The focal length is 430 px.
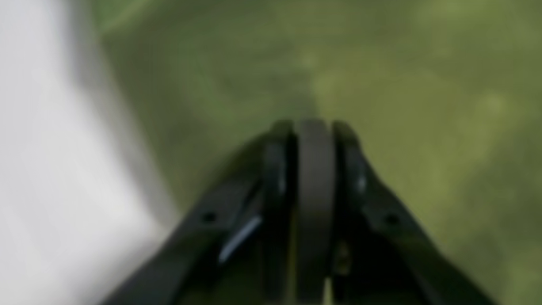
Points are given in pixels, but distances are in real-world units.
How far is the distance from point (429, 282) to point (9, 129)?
0.147 meters

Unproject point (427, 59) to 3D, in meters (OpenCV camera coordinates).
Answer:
(0.050, -0.029, 0.135)

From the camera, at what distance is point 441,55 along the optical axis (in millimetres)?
134

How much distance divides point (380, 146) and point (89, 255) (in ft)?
0.336

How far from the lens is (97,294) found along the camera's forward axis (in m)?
0.145

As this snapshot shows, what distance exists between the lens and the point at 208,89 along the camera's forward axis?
13.5 centimetres

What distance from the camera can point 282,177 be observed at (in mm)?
96

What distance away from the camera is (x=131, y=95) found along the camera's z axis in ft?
0.444

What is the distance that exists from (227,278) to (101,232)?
8.1 cm

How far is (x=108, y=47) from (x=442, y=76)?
10.3cm

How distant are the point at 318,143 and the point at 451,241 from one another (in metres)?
0.059

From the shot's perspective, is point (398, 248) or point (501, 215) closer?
point (398, 248)

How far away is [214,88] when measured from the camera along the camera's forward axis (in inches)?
5.33

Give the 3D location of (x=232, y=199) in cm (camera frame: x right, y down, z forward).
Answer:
(-0.8, 1.0, 9.3)

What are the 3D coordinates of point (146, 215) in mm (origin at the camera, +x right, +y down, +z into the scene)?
(-41, 21, 145)

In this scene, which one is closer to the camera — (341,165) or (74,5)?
(341,165)

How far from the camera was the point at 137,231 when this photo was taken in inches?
5.71

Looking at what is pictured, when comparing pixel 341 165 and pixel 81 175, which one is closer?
pixel 341 165

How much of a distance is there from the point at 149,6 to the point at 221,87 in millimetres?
32

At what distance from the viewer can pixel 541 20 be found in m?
0.134

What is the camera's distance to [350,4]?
13.6cm
